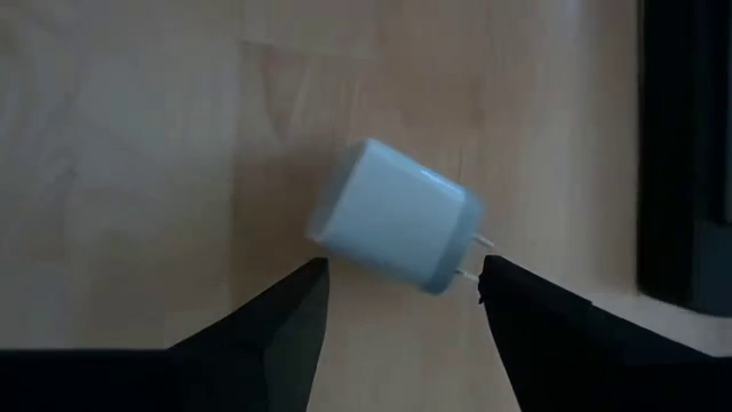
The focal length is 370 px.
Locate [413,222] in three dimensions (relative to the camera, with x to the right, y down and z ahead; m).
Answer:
(0.011, 0.004, 0.095)

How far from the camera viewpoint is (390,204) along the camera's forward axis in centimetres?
9.4

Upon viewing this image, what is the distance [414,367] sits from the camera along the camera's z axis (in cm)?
13.4

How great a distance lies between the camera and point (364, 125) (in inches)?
5.05

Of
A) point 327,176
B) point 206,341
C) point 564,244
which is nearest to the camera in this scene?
point 206,341

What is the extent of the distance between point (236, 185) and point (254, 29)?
0.165 ft

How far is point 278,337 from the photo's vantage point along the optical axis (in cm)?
6.2

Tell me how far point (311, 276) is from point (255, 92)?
2.55 inches

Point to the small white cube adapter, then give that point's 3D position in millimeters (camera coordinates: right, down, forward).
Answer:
(394, 229), at (6, 6, 94)

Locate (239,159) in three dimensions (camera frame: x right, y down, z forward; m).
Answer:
(-0.041, -0.015, 0.116)

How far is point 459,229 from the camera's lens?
0.322 ft

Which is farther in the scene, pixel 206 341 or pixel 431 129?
pixel 431 129

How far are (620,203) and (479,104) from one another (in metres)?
0.082

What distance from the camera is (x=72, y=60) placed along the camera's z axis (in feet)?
0.337

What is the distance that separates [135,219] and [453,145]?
108 millimetres

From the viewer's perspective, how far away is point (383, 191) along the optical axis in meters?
0.093

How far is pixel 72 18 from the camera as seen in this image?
0.103 m

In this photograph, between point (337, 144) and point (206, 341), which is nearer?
point (206, 341)
